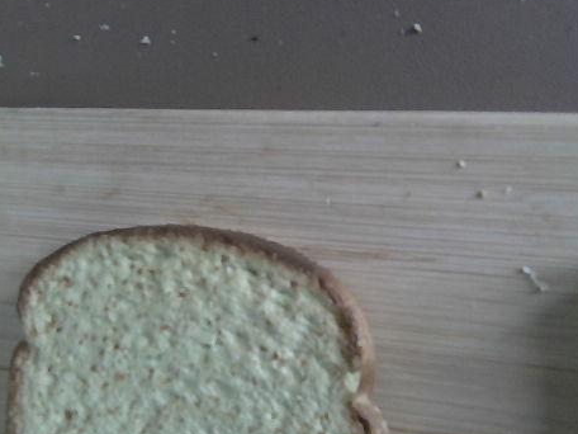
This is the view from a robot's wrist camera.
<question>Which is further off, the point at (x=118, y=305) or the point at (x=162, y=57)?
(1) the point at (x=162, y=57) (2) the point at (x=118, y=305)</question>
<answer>1</answer>
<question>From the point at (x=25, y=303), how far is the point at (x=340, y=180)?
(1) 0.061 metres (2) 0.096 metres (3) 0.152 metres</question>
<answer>2</answer>
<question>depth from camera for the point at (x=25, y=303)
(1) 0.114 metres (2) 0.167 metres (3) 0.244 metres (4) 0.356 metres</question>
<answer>2</answer>
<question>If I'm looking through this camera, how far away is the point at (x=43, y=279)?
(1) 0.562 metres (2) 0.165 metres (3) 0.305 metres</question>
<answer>2</answer>
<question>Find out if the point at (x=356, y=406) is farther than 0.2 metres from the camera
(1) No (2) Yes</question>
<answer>1</answer>
